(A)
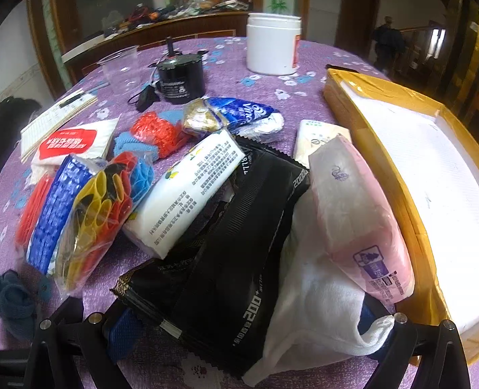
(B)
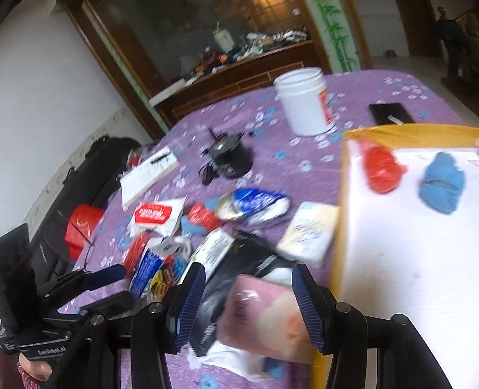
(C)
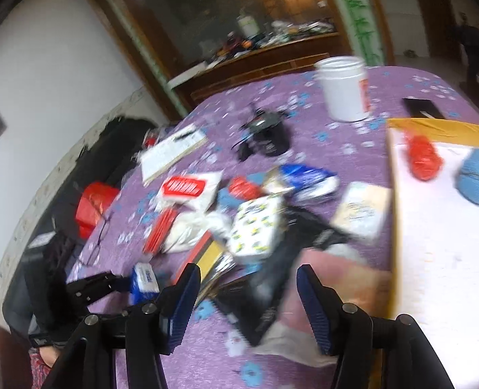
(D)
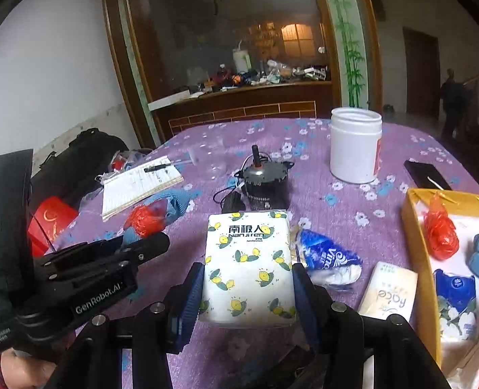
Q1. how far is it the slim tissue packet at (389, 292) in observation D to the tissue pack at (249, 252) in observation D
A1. 12.8 cm.

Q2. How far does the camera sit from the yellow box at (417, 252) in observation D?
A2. 14.3 cm.

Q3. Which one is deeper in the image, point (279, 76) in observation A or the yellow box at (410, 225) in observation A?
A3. Point (279, 76) in observation A.

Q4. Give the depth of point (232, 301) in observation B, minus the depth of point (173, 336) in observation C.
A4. 7.2 cm.

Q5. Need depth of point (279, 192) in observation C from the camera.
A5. 22.5 cm.

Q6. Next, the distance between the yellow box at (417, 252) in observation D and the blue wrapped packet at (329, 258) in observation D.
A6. 9.9 cm.

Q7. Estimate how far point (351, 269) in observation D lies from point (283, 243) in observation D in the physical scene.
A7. 9.2 cm.

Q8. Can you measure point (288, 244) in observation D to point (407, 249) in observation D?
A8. 17.2 cm.

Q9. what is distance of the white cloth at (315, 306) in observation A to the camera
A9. 6.2 cm.

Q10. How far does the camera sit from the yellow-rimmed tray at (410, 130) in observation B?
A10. 19.1 cm.

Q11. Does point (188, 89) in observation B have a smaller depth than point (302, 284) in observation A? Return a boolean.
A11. False

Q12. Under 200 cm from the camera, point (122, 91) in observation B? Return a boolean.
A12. True

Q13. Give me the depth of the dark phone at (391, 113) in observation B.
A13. 28.1 cm.

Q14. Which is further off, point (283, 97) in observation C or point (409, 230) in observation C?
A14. Point (283, 97) in observation C.

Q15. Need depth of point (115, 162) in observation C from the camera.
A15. 119.3 cm.

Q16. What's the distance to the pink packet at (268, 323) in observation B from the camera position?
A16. 12.0 cm.

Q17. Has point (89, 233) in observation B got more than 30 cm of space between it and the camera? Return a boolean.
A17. True

